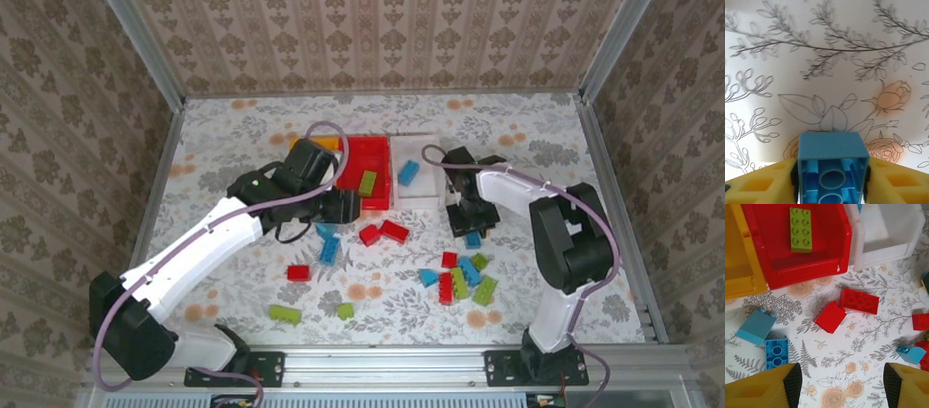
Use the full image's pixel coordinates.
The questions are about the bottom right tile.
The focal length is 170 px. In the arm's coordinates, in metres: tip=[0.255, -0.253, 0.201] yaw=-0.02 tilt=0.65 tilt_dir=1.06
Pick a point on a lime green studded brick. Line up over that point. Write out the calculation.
Lime green studded brick: at (800, 229)
Going straight down, the gripper lands at: (803, 343)
Error right in the image ≈ -0.008 m
Error up in the image ≈ 0.175 m
Image right, in the arm's axes = (cos(yaw), sin(yaw)) = (cos(-0.02), sin(-0.02)) = (1.000, -0.020)
Image up, in the arm's axes = (-sin(yaw), cos(yaw)) = (0.020, 1.000)
Move = error right × image right + error up × image up = -0.008 × (1.000, -0.020) + 0.175 × (0.020, 1.000) = (-0.005, 0.175) m
Goal = tip + move = (0.255, -0.253) + (-0.005, 0.175) = (0.250, -0.078) m
Length of the move = √((-0.005)² + 0.175²) = 0.175 m
Already lined up (within 0.02 m)? 0.175 ≥ 0.02, so no
